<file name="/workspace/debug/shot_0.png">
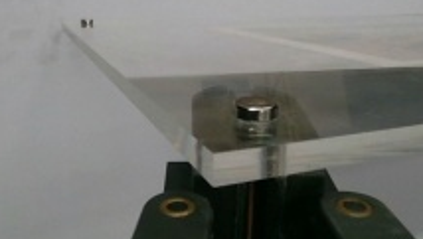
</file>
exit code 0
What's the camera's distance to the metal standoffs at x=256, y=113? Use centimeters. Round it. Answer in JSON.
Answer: {"value_cm": 9}
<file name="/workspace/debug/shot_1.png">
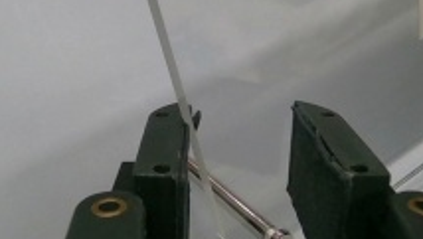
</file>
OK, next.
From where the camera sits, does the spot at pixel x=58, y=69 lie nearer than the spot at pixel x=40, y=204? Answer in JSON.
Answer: {"value": false}
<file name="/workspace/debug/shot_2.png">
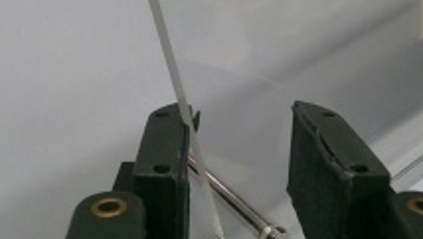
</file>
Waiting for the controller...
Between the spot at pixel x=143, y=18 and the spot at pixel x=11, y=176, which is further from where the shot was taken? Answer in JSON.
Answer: {"value": "spot at pixel x=143, y=18"}
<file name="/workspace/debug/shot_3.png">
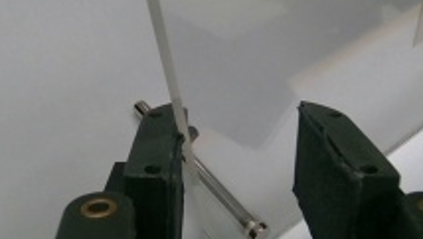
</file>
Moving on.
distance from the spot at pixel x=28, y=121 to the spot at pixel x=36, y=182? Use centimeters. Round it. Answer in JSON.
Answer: {"value_cm": 3}
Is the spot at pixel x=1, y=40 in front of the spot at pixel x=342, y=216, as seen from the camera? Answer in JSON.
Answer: {"value": false}
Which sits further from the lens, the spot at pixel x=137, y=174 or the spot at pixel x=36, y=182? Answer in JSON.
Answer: {"value": "spot at pixel x=36, y=182"}
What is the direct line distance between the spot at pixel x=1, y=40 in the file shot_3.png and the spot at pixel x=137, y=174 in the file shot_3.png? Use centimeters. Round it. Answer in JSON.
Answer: {"value_cm": 14}
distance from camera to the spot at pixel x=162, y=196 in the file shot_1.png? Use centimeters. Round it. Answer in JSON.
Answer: {"value_cm": 8}
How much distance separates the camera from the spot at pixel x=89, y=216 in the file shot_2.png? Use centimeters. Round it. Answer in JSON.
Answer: {"value_cm": 7}
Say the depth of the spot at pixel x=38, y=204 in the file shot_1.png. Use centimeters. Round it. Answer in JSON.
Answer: {"value_cm": 15}
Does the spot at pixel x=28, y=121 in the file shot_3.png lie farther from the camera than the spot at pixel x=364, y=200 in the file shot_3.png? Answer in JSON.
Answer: {"value": true}
